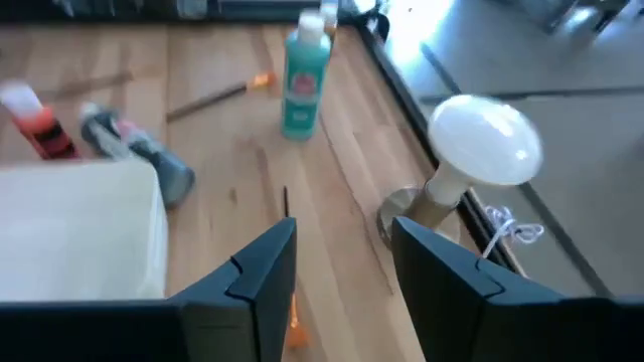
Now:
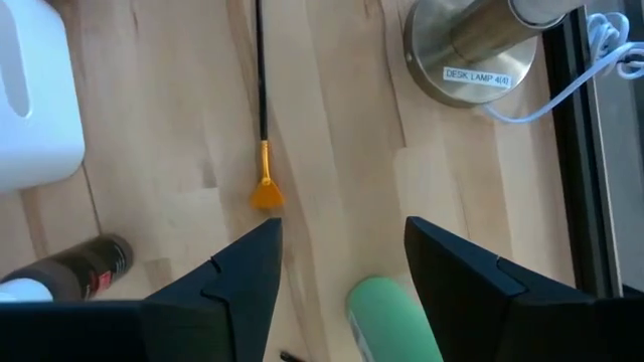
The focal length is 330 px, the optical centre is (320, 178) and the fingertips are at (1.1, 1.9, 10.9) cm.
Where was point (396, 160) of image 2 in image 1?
[388, 304]
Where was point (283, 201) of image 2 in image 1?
[307, 338]
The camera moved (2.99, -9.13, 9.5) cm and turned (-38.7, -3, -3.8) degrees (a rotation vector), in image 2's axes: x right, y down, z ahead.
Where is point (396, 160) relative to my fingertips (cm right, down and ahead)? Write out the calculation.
In image 1: (388, 304)
Lens distortion: small
With the camera's turn undone = (388, 304) rotated by (38.7, 3, 3.8) degrees = (404, 77)
Shift in y = 77 − 160 = -83 px
Pixels from centre = 77 − 178 = -101 px
Depth = (focal length × move down − pixels from centre × move ahead) ÷ shift = (330 × (-9.13) − (-101) × 9.5) ÷ (-83) = (-3012.9 − (-959.5)) ÷ (-83) = -2053.4 ÷ (-83) = 24.7 cm
Right of the camera = (x − centre x) × depth ÷ focal length = (396 − 320) × 24.7 ÷ 330 = 5.7 cm
Down from the camera = (y − centre y) × depth ÷ focal length = (160 − 178) × 24.7 ÷ 330 = -1.3 cm
From the fingertips = (right, down, depth) − fingertips = (5.7, -1.3, 24.7) − (1.1, 1.9, 10.9) = (4.6, -3.2, 13.8) cm
Between the fingers? no
